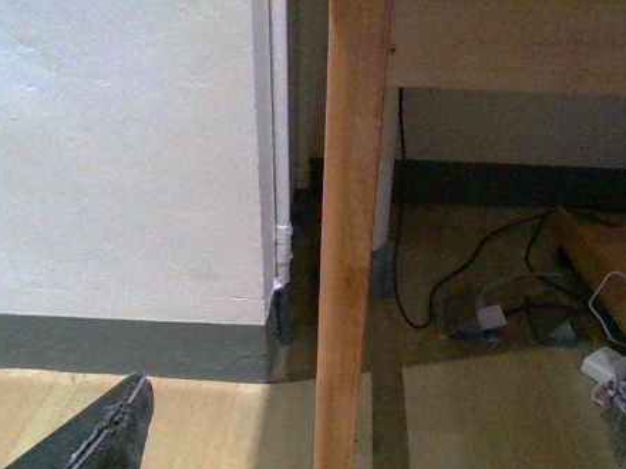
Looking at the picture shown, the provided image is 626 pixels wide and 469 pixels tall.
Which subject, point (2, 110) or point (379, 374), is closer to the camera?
point (2, 110)

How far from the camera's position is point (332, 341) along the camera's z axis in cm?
47.6

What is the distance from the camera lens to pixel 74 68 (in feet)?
2.221

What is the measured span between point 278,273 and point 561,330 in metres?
0.580

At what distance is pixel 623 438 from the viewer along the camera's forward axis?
0.091 metres

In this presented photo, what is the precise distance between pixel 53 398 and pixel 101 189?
35.3 cm

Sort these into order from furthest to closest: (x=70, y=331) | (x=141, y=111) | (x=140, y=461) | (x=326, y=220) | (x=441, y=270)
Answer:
(x=441, y=270) > (x=70, y=331) > (x=141, y=111) > (x=326, y=220) > (x=140, y=461)

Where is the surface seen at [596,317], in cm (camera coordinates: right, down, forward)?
(56.6, 16.6, 110.3)

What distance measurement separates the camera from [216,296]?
80.9 centimetres

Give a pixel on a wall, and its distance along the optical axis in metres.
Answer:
[70,128], 0.709 metres

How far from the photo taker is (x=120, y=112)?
699 millimetres

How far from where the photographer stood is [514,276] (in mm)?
1235

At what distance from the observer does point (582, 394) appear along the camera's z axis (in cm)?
91.1

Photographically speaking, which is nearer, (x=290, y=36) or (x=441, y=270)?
(x=290, y=36)

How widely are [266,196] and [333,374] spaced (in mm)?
339

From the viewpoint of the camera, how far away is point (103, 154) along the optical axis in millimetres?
724

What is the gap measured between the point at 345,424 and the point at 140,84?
0.454 meters

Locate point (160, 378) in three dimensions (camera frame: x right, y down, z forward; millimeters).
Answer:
(-241, 228, 886)
